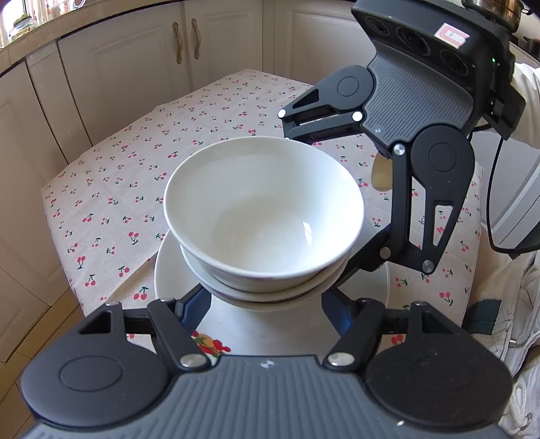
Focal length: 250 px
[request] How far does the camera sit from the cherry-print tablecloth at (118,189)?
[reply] 31.7cm or so.
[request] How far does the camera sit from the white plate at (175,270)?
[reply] 21.3cm or so.
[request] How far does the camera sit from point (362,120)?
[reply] 13.9cm or so.
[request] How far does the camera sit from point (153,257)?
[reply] 24.5cm or so.
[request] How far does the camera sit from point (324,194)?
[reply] 15.1cm or so.
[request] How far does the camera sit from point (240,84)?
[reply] 51.6cm or so.
